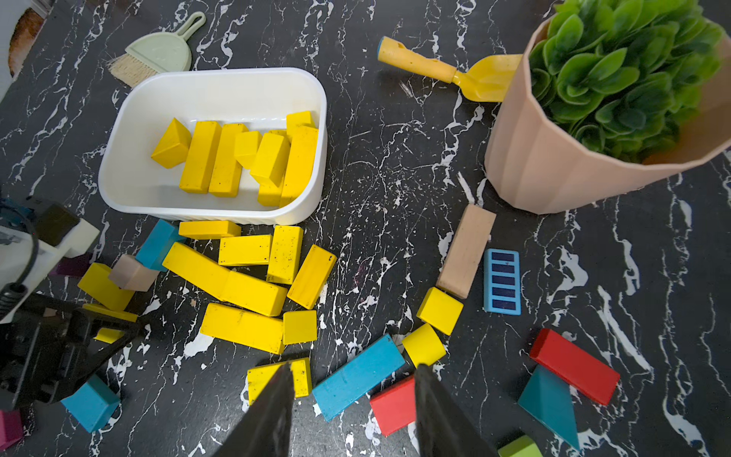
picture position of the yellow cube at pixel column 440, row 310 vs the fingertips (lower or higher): Higher.
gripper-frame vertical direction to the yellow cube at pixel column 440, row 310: Down.
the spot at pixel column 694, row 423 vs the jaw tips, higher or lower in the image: Lower.
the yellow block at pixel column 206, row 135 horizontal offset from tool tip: Left: 19 centimetres.
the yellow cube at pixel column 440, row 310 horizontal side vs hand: Right.
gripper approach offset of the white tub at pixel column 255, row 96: 29 centimetres.
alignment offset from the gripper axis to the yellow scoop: Right: 15 centimetres, up: 10 centimetres.
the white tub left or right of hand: Left.
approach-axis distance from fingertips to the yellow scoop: 29 centimetres.
